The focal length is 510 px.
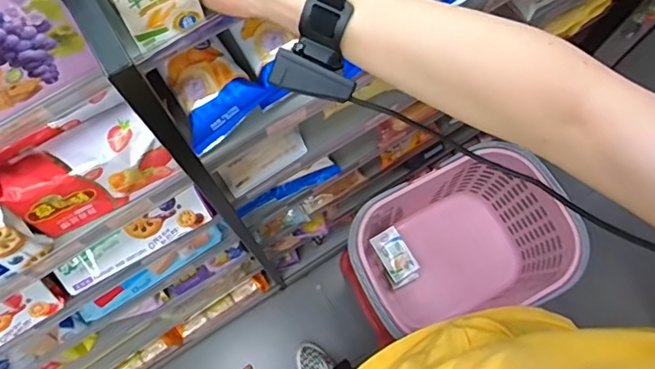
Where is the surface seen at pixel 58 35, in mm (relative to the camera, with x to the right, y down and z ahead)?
(-207, -114, 388)

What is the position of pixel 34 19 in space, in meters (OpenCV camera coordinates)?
(-0.213, -0.120, 0.365)

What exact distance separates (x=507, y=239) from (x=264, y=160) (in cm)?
68.4

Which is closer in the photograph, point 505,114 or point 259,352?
point 505,114

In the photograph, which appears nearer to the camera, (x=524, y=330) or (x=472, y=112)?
(x=472, y=112)

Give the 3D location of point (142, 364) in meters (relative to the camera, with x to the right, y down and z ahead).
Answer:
(-0.500, 0.487, 1.376)

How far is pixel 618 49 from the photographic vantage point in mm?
1252

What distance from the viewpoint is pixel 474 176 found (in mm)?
1156

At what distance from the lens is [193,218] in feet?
2.40

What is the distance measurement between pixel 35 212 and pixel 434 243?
87.0 centimetres

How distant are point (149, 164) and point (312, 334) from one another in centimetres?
129.3

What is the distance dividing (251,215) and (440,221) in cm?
47.3

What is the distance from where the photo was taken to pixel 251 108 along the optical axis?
0.59m

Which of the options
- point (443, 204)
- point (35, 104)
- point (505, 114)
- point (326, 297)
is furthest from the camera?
point (326, 297)

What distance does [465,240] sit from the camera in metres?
1.20

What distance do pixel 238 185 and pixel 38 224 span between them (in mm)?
294

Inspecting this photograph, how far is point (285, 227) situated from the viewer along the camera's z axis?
3.662ft

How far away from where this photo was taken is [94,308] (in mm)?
870

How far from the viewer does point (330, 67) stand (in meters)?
0.41

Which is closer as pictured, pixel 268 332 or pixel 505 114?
pixel 505 114

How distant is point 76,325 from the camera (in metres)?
0.86

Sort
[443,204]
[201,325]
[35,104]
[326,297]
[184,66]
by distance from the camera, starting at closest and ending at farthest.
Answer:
[35,104] < [184,66] < [443,204] < [201,325] < [326,297]

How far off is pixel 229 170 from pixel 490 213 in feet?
2.33
